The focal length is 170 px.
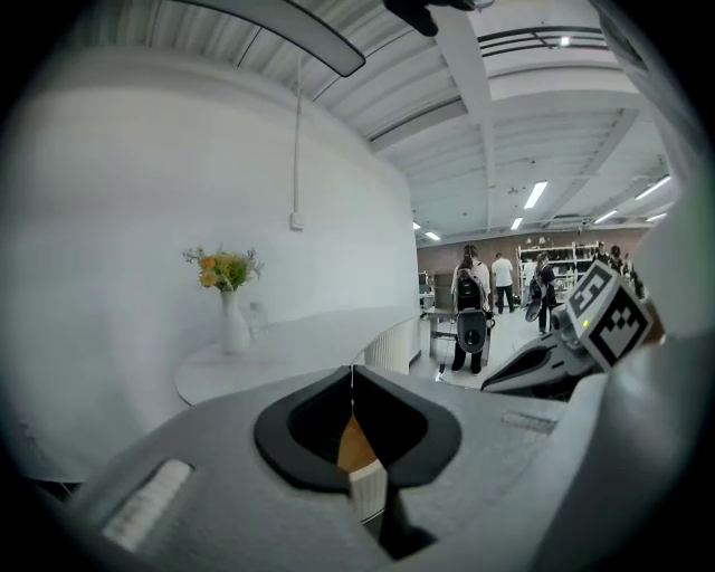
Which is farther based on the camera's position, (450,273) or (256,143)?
(450,273)

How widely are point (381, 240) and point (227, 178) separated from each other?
1424mm

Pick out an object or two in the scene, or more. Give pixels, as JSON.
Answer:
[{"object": "drawer", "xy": [355, 445]}]

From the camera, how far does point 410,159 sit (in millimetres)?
2086

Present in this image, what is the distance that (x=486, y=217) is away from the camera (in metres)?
4.394

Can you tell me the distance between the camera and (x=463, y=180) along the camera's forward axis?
256.3 cm

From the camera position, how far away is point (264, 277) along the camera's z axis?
2.687 feet

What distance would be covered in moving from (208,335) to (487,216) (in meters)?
6.189

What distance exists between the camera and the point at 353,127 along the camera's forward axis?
1472 mm

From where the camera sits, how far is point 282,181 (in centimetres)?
89.4

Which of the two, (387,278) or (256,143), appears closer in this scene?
(256,143)

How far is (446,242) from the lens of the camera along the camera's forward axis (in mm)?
5299

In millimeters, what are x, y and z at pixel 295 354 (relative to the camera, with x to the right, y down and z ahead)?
(-186, 219, 483)

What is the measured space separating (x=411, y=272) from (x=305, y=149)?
194.8 centimetres

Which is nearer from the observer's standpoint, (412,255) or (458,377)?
(458,377)

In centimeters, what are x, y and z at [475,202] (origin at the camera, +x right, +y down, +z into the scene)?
(296.9, -201.6, 344.3)

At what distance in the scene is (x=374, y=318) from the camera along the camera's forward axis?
2.937 ft

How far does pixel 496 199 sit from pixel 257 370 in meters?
5.026
